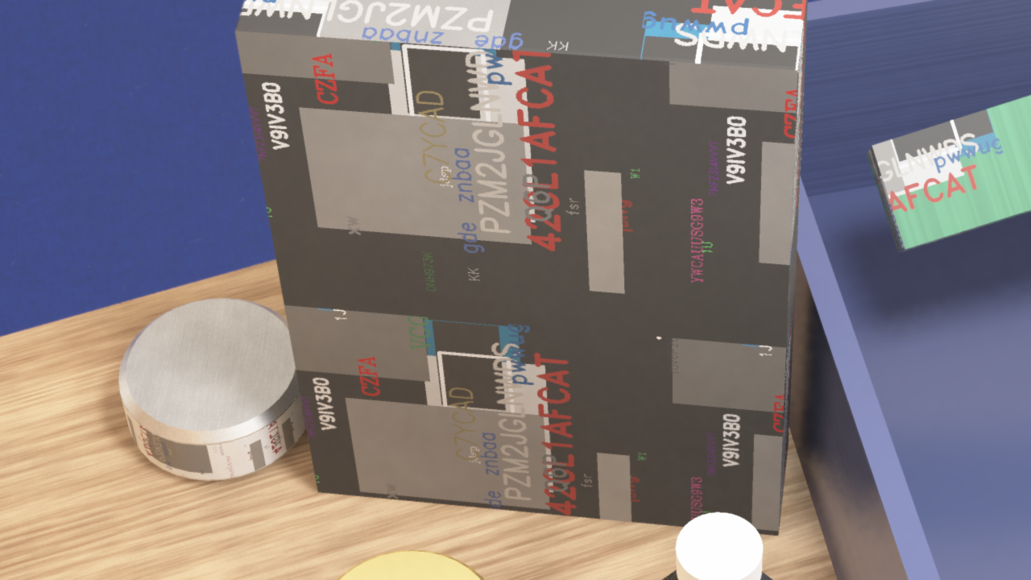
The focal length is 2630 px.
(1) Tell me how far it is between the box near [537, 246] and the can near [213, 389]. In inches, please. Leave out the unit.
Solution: 8.4
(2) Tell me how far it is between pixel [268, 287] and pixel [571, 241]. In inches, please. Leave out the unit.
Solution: 10.8
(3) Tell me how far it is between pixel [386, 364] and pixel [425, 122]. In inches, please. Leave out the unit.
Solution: 5.9
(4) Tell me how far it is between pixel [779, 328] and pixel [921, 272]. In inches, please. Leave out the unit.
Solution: 8.5
